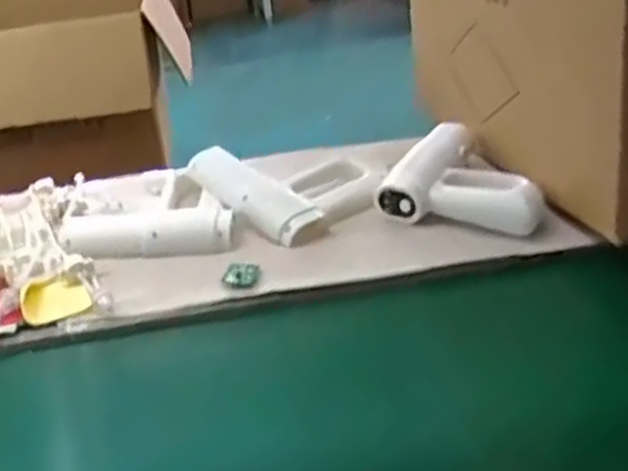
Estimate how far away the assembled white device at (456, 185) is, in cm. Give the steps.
Edge pixels: (373, 200), (544, 200)
Actual size ≈ 20.9 cm
Size in the image = 544 - 373 = 171 px
Focal length ≈ 780 px
Distance = focal length × actual size / size in the image = 780 × 20.9 / 171 = 95.3 cm
